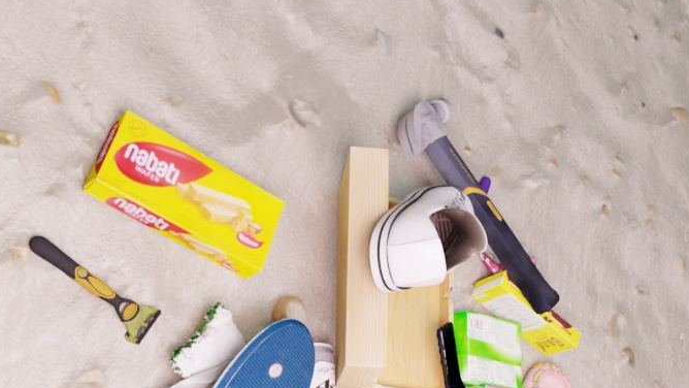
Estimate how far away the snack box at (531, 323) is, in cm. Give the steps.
Opposite edges: (481, 279), (568, 350)
Physical size parallel to the image plane: about 14.9 cm
Apparent size = sqrt((568 - 481)^2 + (350 - 279)^2) = 112 px
Focal length: about 950 px
Depth = focal length * physical size / apparent size = 950 * 14.9 / 112 = 126.4 cm
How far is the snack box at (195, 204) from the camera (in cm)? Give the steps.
Opposite edges: (101, 147), (271, 244)
Physical size parallel to the image plane: about 20.9 cm
Apparent size = sqrt((271 - 101)^2 + (244 - 147)^2) = 196 px
Depth = focal length * physical size / apparent size = 950 * 20.9 / 196 = 101.3 cm
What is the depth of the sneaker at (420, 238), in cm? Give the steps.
Opposite edges: (371, 276), (472, 206)
Physical size parallel to the image plane: about 13.5 cm
Apparent size = sqrt((472 - 371)^2 + (276 - 206)^2) = 123 px
Depth = focal length * physical size / apparent size = 950 * 13.5 / 123 = 104.3 cm
